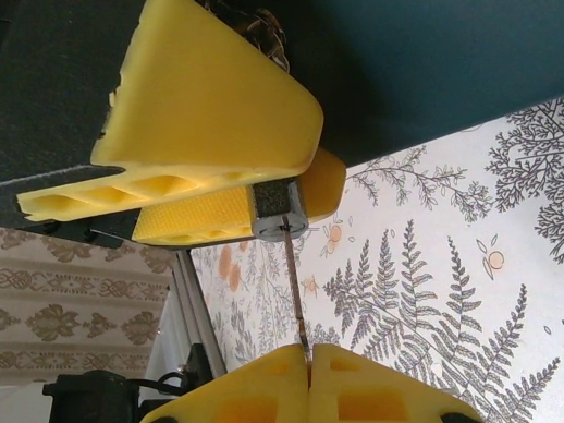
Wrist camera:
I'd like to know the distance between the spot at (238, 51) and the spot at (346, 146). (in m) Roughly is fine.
Close to 0.04m.
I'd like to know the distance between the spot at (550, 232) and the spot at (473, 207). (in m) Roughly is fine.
Close to 0.04m.
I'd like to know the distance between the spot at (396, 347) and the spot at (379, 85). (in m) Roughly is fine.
Close to 0.17m.
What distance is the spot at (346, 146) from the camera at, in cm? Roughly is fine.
Around 10cm.
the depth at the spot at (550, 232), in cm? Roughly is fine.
Maybe 15cm.
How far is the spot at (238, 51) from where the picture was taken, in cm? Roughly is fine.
Around 8cm.
